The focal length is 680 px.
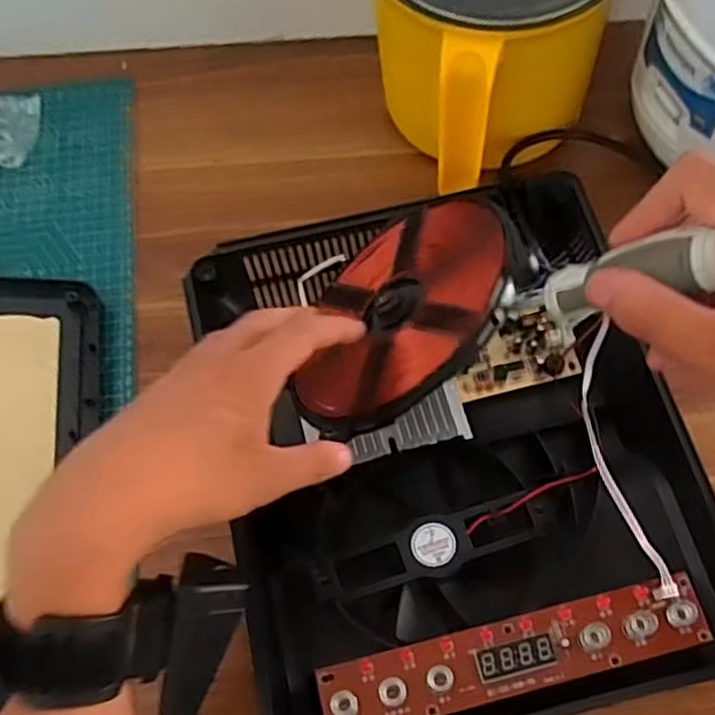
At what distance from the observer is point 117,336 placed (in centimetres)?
51.9

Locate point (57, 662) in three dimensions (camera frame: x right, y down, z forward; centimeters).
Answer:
(-10.9, 11.4, 24.5)

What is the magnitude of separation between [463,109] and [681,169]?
0.246 metres

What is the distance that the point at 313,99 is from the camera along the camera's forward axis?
62.7cm

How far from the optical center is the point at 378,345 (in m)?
0.402

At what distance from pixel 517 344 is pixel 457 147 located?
14.1cm

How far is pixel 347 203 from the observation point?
566mm

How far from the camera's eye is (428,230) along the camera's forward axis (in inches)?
17.29

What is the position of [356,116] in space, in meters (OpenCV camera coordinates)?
(0.006, -0.179, 0.607)

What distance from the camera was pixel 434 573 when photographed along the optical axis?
1.197ft

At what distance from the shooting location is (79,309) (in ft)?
1.727

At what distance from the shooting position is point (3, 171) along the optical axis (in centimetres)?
60.7

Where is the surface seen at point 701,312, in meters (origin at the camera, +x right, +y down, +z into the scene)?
(0.127, -0.014, 0.248)

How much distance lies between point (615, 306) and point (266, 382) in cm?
15.0

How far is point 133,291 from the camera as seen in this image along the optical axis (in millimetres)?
545
